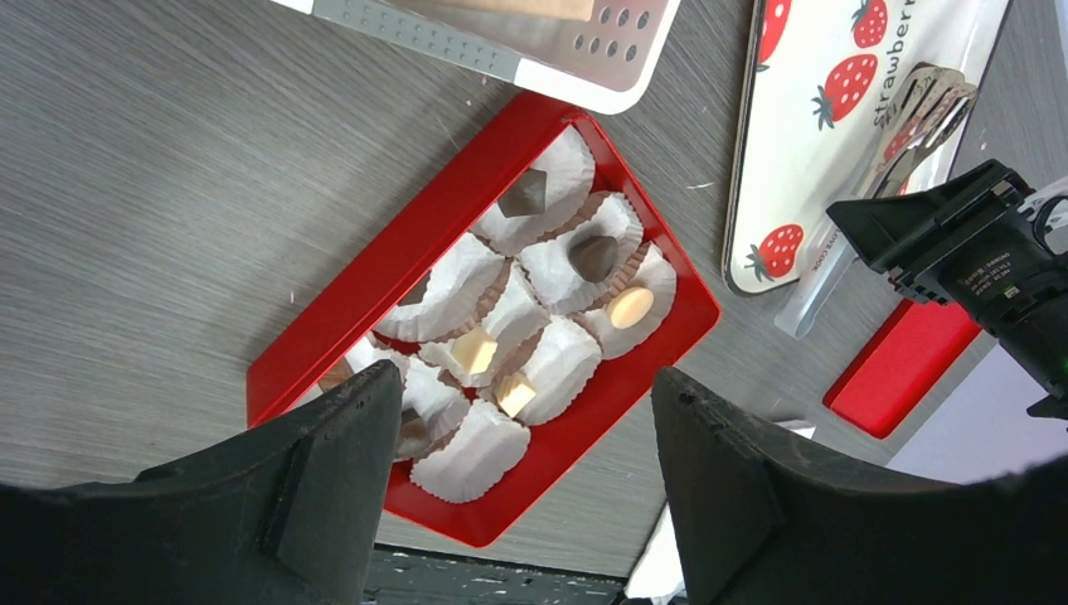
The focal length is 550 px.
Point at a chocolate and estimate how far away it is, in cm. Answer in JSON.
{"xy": [593, 257], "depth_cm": 36.5}
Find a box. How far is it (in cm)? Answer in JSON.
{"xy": [378, 291], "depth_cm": 28.0}
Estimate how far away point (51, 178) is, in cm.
23.9
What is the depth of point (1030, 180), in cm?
60.6
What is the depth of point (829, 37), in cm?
38.5
